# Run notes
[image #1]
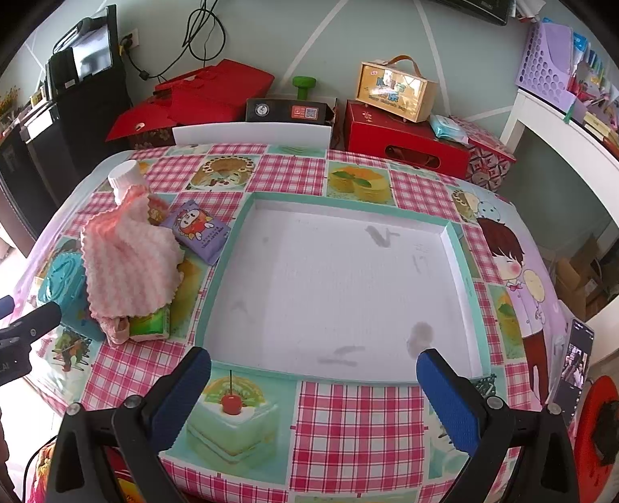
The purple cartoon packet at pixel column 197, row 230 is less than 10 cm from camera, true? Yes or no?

no

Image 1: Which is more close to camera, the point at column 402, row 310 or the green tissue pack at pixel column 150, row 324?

It's the green tissue pack at pixel column 150, row 324.

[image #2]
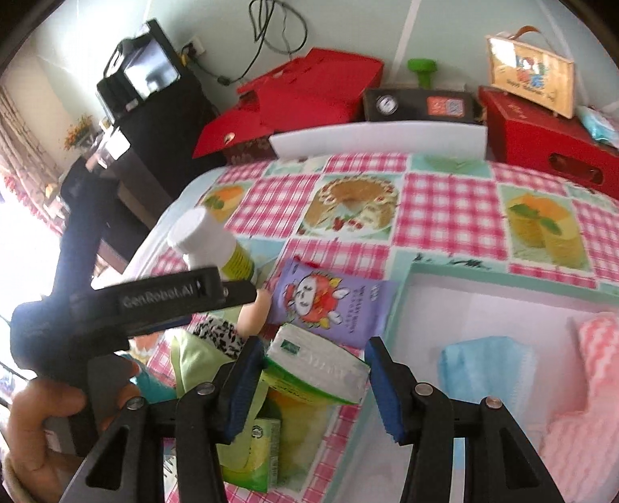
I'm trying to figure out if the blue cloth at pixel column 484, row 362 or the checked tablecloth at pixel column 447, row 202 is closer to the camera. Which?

It's the blue cloth.

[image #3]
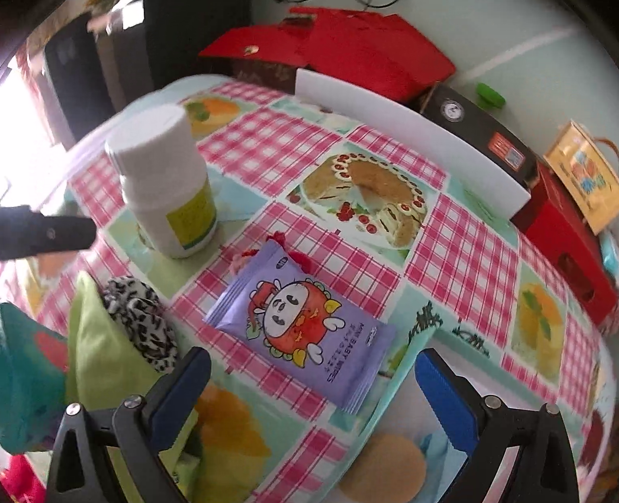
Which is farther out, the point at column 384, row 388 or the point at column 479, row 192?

The point at column 479, row 192.

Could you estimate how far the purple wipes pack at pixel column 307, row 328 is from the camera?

13.2 cm.

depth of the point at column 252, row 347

It's about 12.4 cm away.

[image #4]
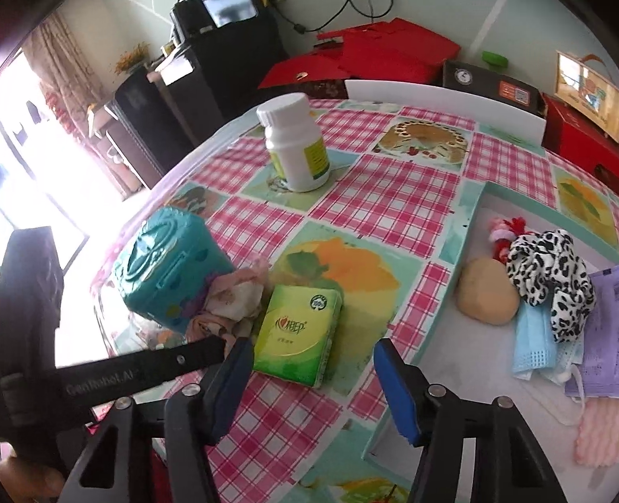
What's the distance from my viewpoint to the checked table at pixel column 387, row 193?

23.7 cm.

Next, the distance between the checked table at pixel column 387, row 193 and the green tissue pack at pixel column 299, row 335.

Looks like 16.6 cm.

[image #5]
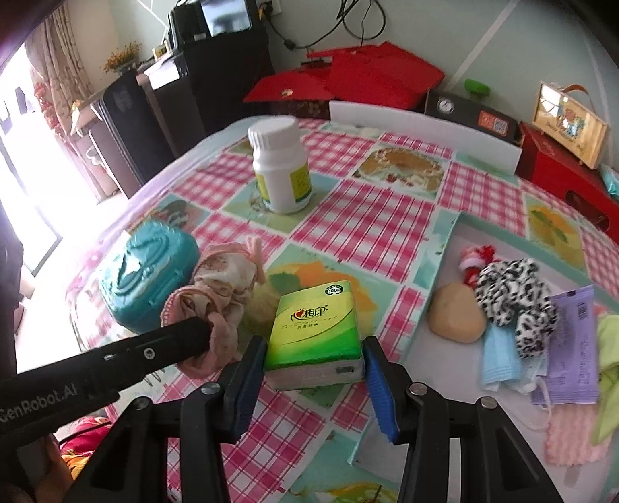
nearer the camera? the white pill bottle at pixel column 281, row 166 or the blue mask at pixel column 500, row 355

The blue mask is nearer the lens.

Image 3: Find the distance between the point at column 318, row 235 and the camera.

About 19.5 cm.

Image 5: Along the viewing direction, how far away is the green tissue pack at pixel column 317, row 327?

11.8 cm.

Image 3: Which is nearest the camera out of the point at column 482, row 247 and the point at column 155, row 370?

I'd say the point at column 155, row 370.

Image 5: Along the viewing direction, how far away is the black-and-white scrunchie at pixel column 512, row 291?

Close to 12.0 cm.

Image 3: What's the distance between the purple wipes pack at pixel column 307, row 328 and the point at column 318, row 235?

About 8.4 cm apart.

